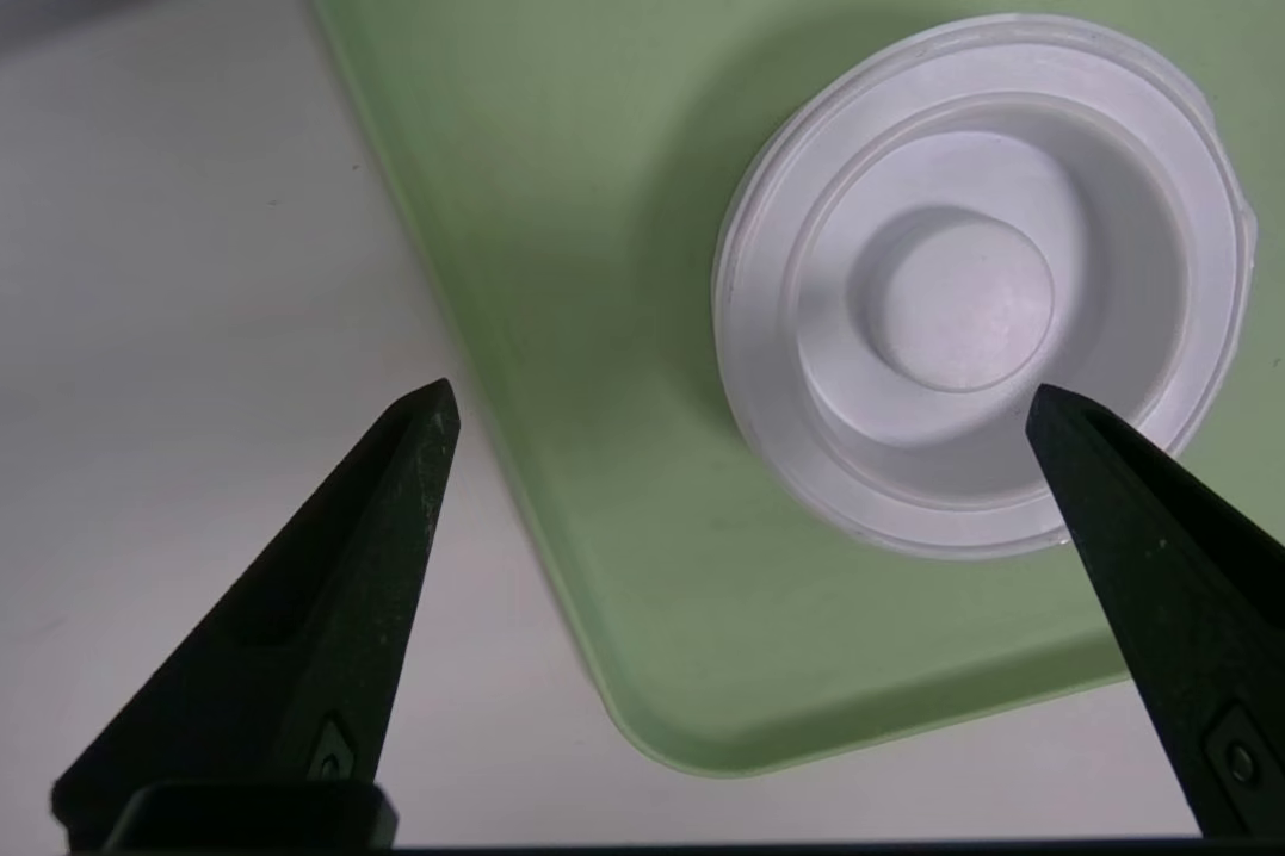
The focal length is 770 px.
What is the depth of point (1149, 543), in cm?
9.1
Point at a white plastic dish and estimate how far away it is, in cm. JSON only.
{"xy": [986, 246], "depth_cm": 15.7}
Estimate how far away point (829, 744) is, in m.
0.221
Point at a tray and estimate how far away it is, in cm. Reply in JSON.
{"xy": [572, 117], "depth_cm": 16.9}
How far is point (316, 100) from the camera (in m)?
0.169
